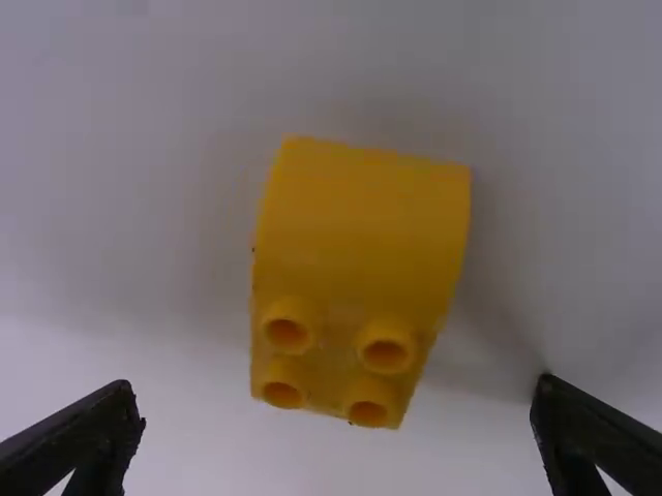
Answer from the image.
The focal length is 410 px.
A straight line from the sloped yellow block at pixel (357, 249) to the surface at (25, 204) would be 77 mm long.
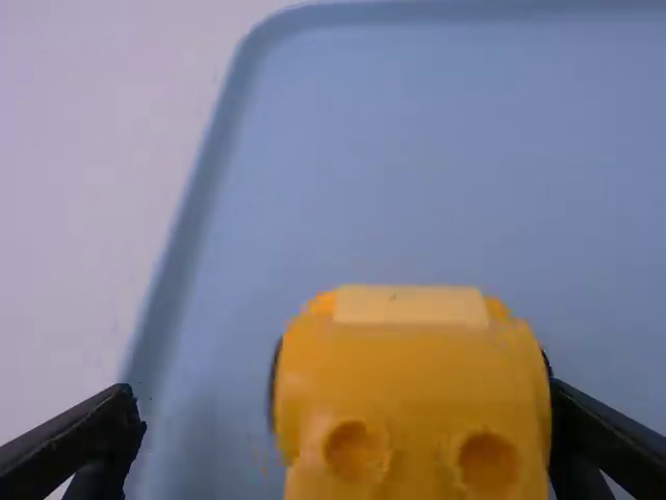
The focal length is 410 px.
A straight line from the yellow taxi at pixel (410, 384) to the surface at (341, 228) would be 78 mm long.
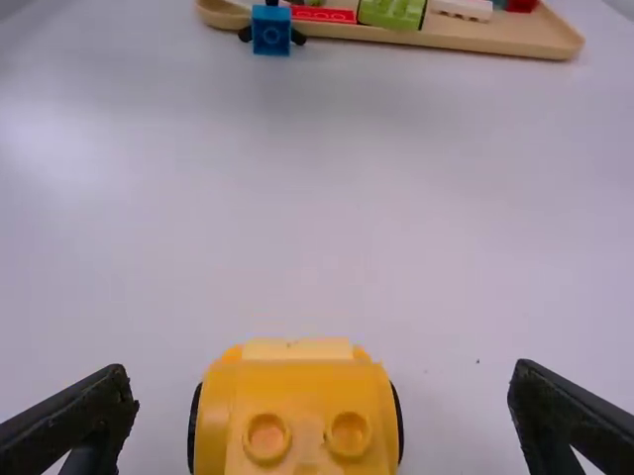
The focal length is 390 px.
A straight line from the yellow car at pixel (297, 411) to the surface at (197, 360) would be 74 mm long.
